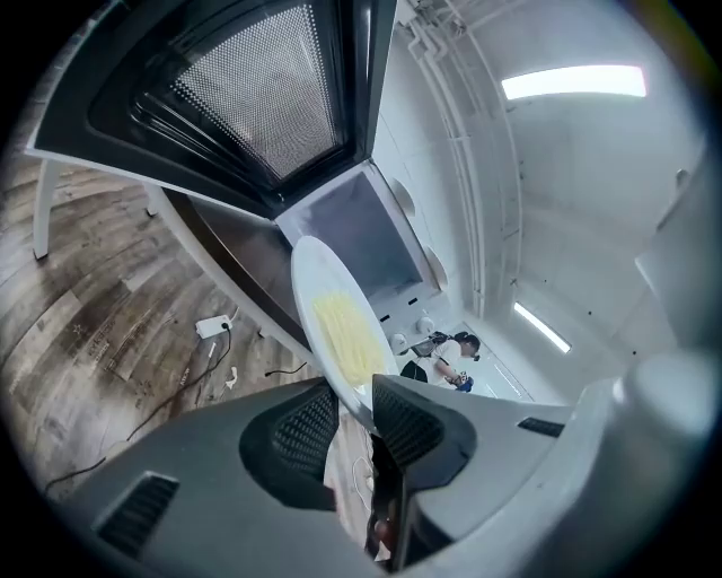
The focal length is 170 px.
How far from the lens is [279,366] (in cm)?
107.0

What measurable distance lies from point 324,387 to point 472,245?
3.195 metres

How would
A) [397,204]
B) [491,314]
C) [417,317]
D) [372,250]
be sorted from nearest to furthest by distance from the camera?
[397,204], [417,317], [372,250], [491,314]

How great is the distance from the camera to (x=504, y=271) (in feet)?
8.941

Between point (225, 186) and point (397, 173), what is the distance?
7.898ft

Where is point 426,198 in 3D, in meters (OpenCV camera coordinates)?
(0.998, -1.313, 2.272)

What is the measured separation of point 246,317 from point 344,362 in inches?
47.45

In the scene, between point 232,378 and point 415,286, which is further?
point 232,378

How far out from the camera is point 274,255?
28.0cm

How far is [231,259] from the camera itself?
0.563ft

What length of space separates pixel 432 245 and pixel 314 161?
2.842m

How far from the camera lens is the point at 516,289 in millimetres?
2378

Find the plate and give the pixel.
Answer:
[317, 266]

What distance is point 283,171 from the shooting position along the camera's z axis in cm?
21.2

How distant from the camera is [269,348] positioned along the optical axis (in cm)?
108.1

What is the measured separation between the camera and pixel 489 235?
8.042 ft

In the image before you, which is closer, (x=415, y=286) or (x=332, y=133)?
(x=332, y=133)

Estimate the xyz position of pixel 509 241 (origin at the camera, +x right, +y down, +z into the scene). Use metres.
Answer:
(2.586, -0.788, 2.343)
